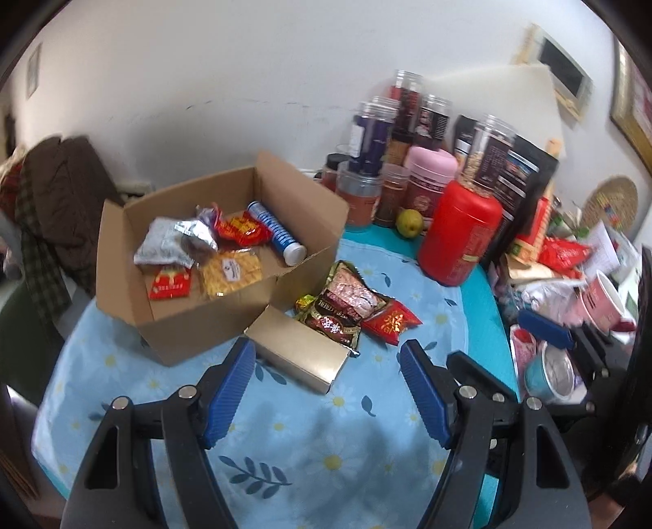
- Work out how far the silver packet at <171, 240> is from the camera's viewpoint.
Options: 69.1 cm | 28.4 cm | 18.2 cm | 44.3 cm
- 28.4 cm
- Work out how far the green fruit is from the camera's viewpoint.
Options: 19.8 cm | 42.8 cm
- 42.8 cm
- Work out how far the blue tube is from the camera's viewpoint.
Options: 9.8 cm | 5.2 cm | 18.7 cm | 35.6 cm
- 35.6 cm
- Work out how far the gold box at <302, 354> is from the camera's viewpoint.
Options: 36.4 cm | 22.8 cm
- 22.8 cm
- Work out how far the red canister is from the camera's viewpoint.
Options: 133.8 cm | 276.3 cm | 64.8 cm | 31.4 cm
- 31.4 cm
- Work out how far the open cardboard box at <212, 322> is from the camera's viewpoint.
Options: 13.2 cm | 22.0 cm | 8.0 cm | 4.8 cm
- 22.0 cm
